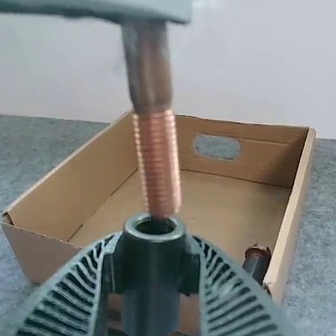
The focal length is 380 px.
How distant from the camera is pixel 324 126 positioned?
1.403ft

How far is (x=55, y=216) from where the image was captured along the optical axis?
0.303m

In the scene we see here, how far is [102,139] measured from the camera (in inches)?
13.46

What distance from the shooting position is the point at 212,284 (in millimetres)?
99

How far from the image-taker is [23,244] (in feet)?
0.839

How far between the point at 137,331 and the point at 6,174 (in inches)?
14.15

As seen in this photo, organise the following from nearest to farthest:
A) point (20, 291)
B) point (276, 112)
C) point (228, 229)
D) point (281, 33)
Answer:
point (20, 291)
point (228, 229)
point (281, 33)
point (276, 112)

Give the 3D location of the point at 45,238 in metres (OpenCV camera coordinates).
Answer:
(-0.074, 0.043, 0.234)

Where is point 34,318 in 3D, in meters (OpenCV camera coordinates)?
(-0.030, 0.034, 0.087)

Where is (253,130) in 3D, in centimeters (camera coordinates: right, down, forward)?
(7.9, -3.5, 35.0)

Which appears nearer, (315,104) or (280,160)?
(280,160)

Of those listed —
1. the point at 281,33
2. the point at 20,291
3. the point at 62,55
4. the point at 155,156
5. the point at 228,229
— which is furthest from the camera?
the point at 62,55

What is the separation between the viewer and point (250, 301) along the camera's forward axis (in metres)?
0.092

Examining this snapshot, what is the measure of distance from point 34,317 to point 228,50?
15.04 inches

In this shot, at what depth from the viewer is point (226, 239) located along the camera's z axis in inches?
12.33

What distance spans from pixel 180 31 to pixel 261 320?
1.272 ft

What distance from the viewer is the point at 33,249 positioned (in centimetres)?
25.3

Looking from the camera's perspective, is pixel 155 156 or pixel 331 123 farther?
pixel 331 123

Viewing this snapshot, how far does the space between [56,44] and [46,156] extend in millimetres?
146

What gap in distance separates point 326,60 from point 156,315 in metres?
0.353

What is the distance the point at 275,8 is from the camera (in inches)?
14.96

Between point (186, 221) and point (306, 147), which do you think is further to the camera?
point (186, 221)

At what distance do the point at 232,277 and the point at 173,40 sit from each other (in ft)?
1.235
